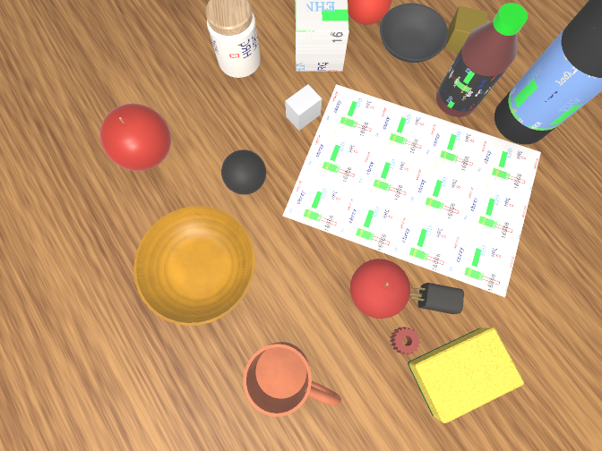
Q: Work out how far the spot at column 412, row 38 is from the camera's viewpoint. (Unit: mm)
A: 595 mm
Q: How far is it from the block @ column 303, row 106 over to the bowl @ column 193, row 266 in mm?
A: 247 mm
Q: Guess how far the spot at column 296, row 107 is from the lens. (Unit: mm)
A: 523 mm
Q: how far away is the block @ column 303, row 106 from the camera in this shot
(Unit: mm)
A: 523 mm
